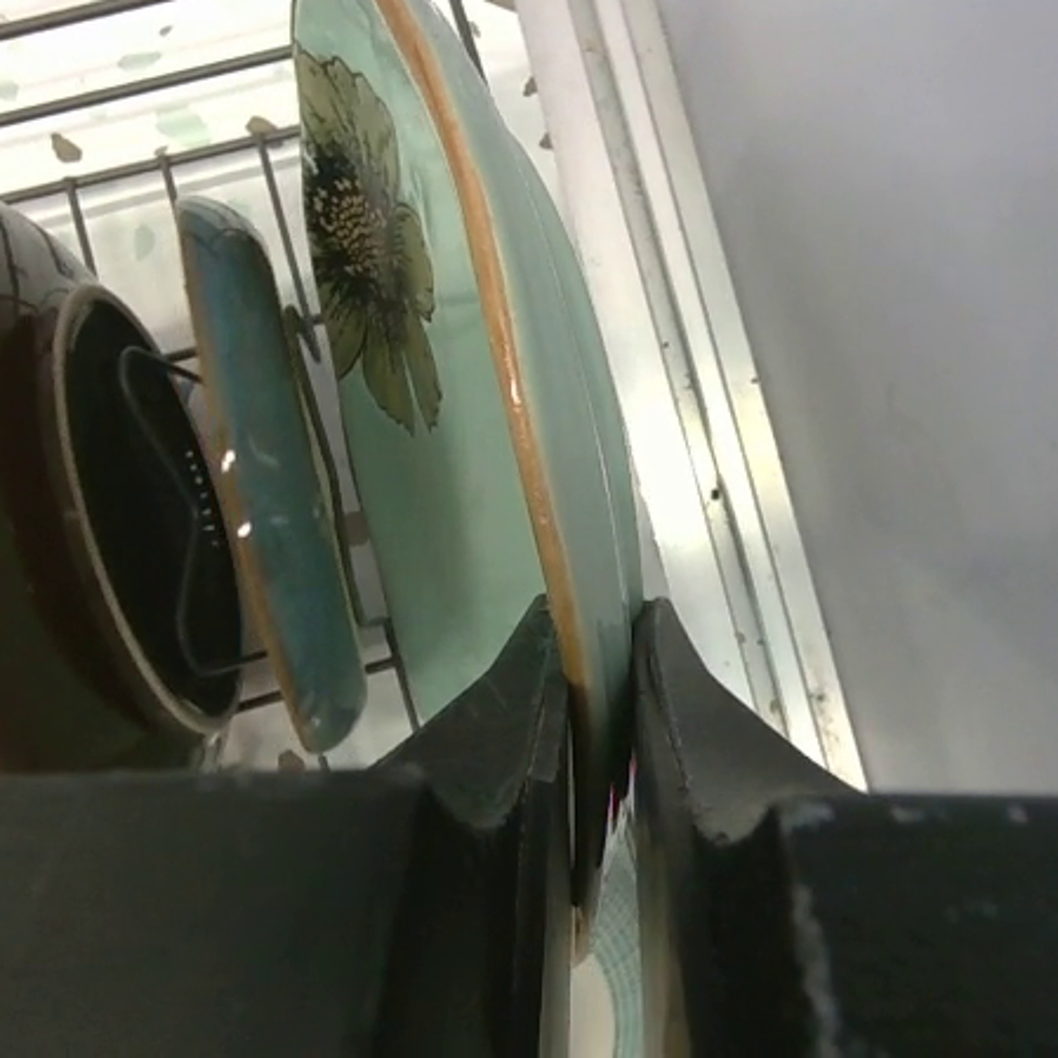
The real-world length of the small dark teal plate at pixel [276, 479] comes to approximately 0.117 meters.
